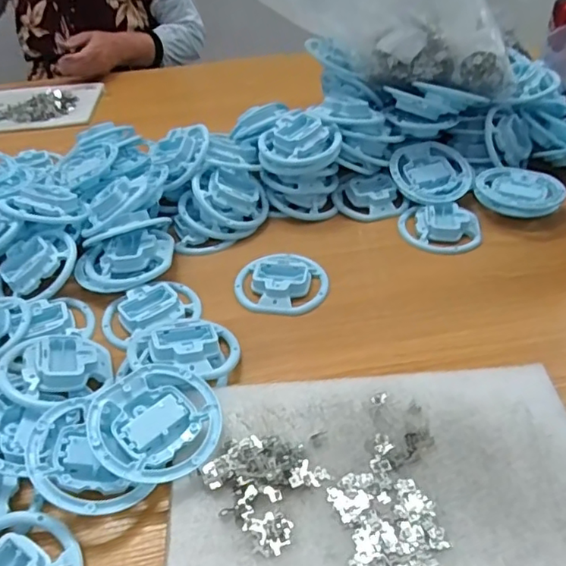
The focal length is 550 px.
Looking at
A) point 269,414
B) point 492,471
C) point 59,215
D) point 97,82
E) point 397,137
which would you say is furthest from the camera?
point 97,82

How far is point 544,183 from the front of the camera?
692 millimetres

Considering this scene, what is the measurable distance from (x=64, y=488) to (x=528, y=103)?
73.4 cm

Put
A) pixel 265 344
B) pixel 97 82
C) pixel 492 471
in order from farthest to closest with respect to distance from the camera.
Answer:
pixel 97 82, pixel 265 344, pixel 492 471

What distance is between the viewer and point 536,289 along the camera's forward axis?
593 millimetres

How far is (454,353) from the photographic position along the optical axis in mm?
534

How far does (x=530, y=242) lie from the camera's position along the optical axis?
2.147 ft

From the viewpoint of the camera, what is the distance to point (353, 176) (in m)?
0.731

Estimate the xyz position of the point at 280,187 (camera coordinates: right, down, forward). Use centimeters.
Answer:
(-0.3, -12.3, 70.5)

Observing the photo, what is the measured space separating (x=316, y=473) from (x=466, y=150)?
1.686 ft

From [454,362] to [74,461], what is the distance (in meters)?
0.347

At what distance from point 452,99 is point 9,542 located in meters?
0.668

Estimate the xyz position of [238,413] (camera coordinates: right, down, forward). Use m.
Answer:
(-0.039, 0.115, 0.484)

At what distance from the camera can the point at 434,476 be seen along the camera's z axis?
1.406 ft

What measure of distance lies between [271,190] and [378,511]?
431mm

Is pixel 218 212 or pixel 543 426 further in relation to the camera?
pixel 218 212

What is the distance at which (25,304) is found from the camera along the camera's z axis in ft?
1.889

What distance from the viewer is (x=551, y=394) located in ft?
1.577

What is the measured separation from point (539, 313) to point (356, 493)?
287mm

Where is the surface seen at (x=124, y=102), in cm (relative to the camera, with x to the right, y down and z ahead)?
(-32.5, -37.2, 112.3)

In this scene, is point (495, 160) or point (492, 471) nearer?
point (492, 471)

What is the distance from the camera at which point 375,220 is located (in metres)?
0.710

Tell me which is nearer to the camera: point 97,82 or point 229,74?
point 97,82
